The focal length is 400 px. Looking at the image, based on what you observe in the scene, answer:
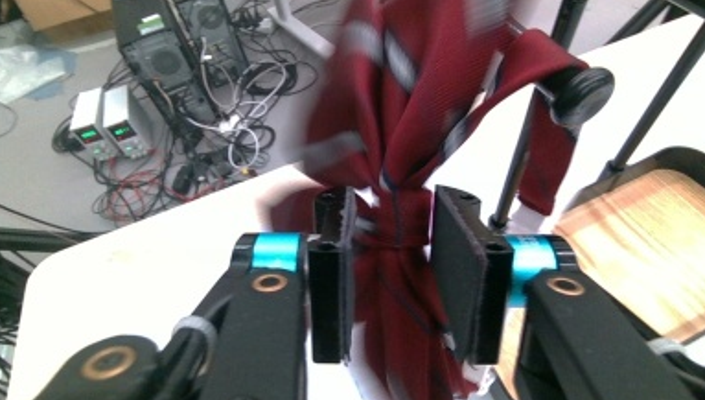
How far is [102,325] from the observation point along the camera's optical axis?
29.3 centimetres

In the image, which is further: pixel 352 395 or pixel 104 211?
pixel 104 211

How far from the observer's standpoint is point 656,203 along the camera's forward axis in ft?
0.858

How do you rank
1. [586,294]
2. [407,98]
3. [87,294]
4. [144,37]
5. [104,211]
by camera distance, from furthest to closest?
[104,211]
[144,37]
[87,294]
[407,98]
[586,294]

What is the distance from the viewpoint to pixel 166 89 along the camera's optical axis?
1.266 m

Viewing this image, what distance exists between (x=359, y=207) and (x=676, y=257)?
23.8 centimetres

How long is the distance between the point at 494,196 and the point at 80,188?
1.484 metres

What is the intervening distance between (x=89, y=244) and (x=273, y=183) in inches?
6.64

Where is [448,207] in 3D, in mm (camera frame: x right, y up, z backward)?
(22, -2, -92)

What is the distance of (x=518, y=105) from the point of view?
0.355 m

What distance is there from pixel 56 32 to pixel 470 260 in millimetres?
2475

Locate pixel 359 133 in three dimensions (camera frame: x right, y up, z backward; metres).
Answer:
(0.002, 0.017, -0.104)

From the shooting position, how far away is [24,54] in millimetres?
1965

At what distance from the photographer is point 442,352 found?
0.299ft

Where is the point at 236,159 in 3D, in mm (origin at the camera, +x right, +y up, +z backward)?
(-373, 130, -1291)

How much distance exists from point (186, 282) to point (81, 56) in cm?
211.8

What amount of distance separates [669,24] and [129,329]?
0.560 metres

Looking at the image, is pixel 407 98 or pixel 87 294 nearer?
pixel 407 98

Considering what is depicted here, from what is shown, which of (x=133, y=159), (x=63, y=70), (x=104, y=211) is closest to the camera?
(x=104, y=211)

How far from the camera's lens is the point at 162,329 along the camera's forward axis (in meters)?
0.270

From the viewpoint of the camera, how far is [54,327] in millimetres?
301

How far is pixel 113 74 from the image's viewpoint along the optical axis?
5.768 ft

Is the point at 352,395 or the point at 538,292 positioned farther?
the point at 352,395
